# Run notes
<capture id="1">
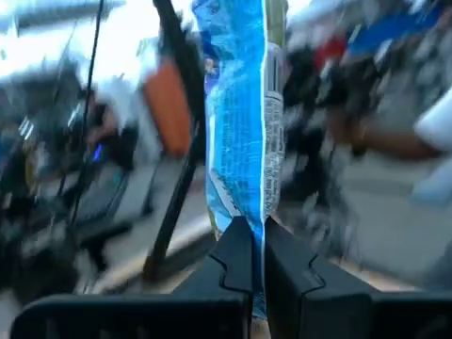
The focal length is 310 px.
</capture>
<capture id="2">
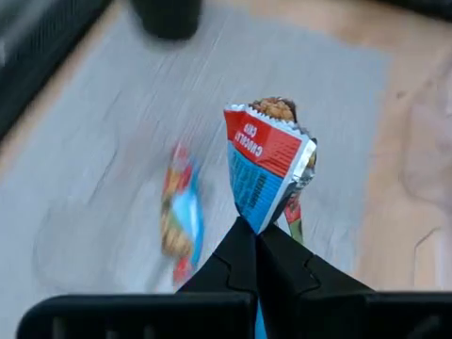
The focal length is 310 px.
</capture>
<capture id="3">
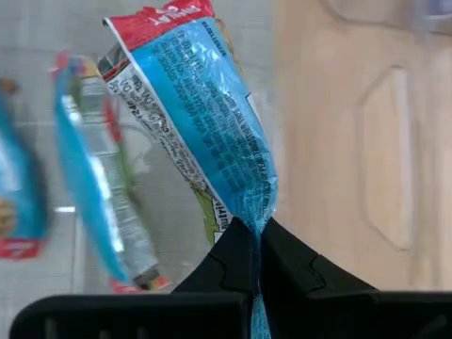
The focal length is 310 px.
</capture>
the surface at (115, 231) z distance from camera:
17 centimeters
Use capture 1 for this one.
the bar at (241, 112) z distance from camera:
9 centimeters
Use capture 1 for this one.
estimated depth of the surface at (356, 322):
4 centimeters
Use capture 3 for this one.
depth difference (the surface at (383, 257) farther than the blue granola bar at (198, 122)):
13 centimeters
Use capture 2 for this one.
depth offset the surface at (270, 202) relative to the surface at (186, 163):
-25 centimeters
